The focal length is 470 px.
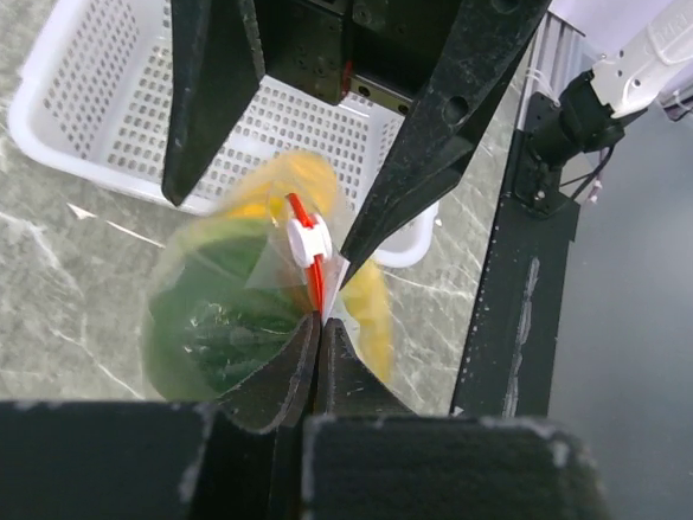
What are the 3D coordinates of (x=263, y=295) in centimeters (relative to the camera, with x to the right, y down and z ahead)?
(-2.6, 1.1, 14.6)

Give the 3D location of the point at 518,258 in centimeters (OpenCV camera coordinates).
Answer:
(21.9, -0.1, 59.2)

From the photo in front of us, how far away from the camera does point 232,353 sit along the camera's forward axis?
0.465 ft

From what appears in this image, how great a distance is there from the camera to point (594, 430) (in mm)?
552

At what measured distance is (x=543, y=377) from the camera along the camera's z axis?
21.59 inches

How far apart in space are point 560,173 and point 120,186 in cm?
56.9

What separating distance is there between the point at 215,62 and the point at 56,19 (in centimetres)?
28.7

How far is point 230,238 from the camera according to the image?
16.1 cm

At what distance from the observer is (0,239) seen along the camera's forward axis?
1.296 feet

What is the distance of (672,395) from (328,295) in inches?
26.55

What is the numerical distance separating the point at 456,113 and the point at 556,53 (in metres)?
0.752

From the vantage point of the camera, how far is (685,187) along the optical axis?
2.535 ft

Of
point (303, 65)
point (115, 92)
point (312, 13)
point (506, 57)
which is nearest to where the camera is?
point (506, 57)

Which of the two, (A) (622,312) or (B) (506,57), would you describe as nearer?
(B) (506,57)

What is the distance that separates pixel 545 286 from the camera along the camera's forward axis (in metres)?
0.594

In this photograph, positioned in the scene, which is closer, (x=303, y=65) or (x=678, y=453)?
(x=303, y=65)

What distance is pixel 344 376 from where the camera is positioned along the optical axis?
94mm

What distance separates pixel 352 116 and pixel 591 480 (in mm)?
567

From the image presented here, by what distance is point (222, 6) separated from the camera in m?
0.162

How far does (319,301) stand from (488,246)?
48.5 cm

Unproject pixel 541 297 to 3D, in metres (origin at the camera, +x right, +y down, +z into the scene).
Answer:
(0.248, 0.048, 0.586)

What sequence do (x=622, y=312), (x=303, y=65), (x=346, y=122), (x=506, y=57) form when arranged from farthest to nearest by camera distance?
(x=622, y=312), (x=346, y=122), (x=303, y=65), (x=506, y=57)
